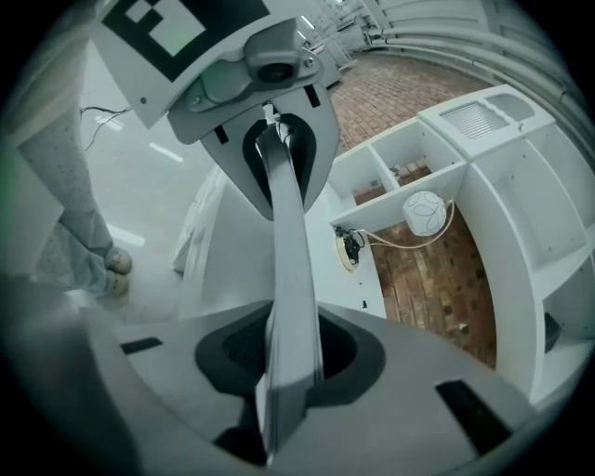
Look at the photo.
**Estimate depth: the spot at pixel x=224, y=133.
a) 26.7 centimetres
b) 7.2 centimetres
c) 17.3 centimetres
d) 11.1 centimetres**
b) 7.2 centimetres

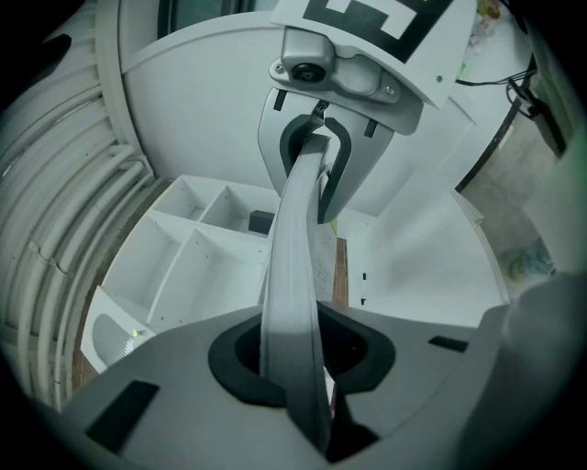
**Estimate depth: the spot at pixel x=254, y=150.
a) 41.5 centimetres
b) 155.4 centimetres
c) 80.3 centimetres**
c) 80.3 centimetres

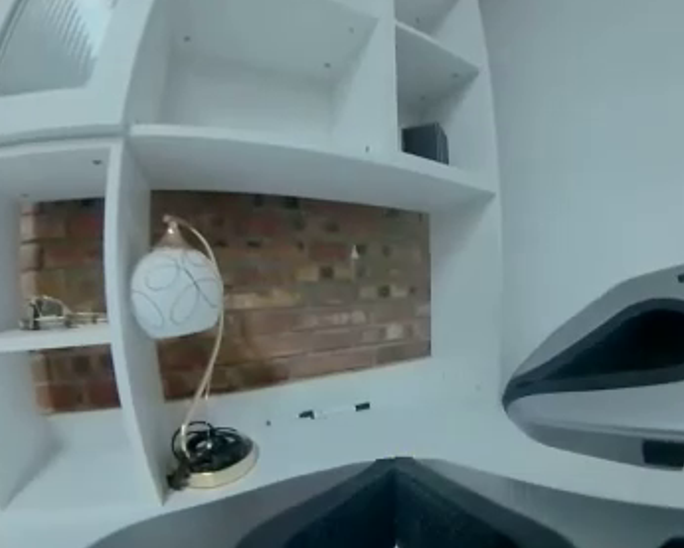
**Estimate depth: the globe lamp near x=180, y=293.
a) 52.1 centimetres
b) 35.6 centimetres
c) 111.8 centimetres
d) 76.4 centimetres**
b) 35.6 centimetres

